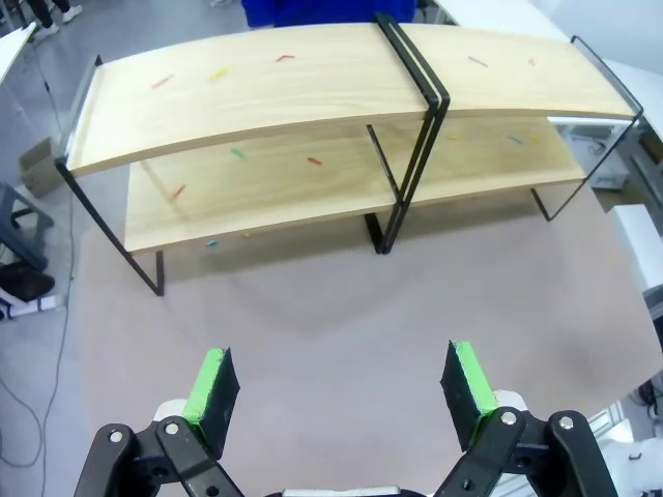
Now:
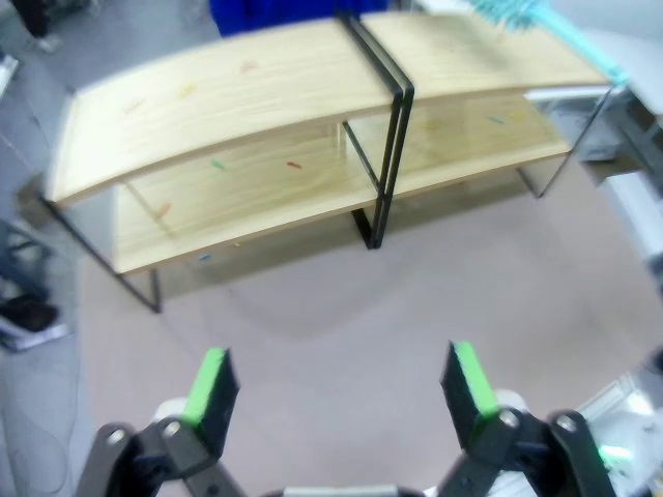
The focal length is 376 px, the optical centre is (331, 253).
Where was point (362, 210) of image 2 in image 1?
[374, 215]
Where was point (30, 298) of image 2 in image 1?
[24, 266]
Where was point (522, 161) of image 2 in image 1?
[540, 182]
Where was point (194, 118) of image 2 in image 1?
[224, 102]
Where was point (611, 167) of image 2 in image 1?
[618, 196]
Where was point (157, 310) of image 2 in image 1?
[160, 292]
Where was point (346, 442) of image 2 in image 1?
[338, 444]
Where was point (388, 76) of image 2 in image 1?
[424, 84]
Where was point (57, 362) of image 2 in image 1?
[46, 334]
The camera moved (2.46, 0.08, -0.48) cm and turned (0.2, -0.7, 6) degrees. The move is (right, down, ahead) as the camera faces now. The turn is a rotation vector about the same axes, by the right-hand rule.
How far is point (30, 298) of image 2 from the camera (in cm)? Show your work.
Match in image 1: (24, 266)
Lens distortion: too large to triangulate
Depth ~ 135.0 cm
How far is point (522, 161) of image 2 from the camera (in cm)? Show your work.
Match in image 1: (540, 182)
Lens distortion: too large to triangulate
Depth ~ 58.4 cm
